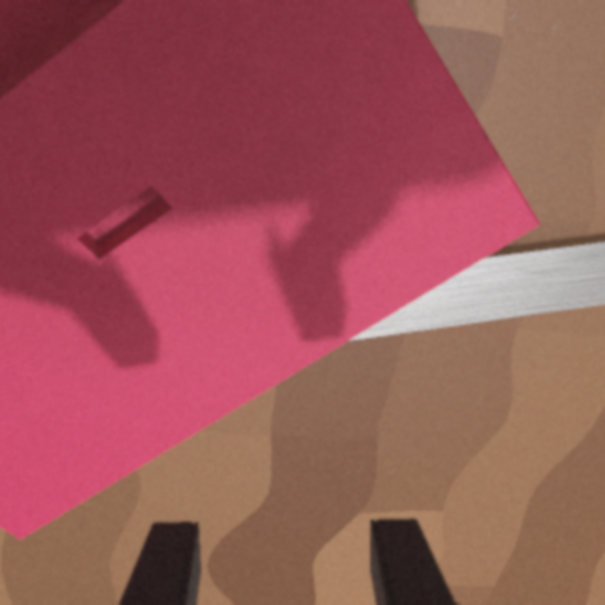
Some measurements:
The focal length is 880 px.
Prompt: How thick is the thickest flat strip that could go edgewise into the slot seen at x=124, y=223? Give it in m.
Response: ~0.006 m.

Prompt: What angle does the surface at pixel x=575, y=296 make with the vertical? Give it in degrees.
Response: ~90°.

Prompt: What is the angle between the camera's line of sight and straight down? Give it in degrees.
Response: ~39°.

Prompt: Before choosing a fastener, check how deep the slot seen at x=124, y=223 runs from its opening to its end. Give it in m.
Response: ~0.004 m.

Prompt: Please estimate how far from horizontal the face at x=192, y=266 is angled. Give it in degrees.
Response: ~0°.

